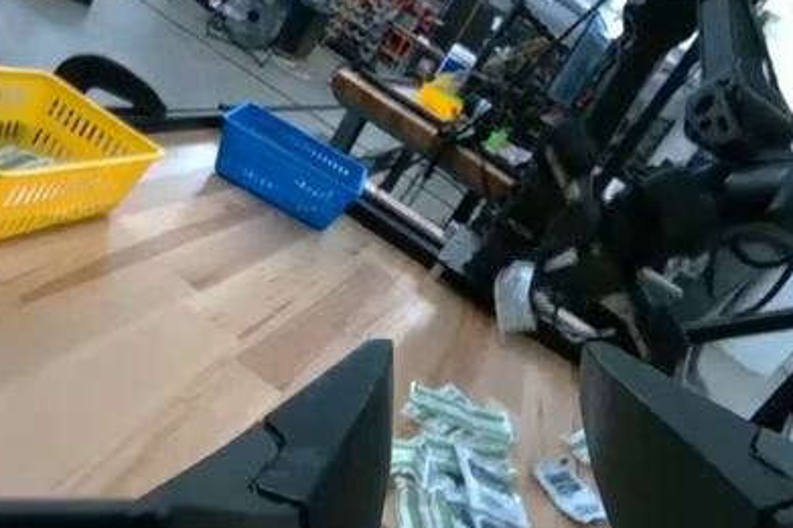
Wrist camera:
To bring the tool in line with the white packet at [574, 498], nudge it right.
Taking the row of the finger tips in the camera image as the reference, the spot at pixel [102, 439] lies below it.
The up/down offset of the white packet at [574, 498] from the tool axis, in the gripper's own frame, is 28 centimetres down.
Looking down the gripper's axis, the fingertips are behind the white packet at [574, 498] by 31 centimetres.
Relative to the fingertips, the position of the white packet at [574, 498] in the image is lower.
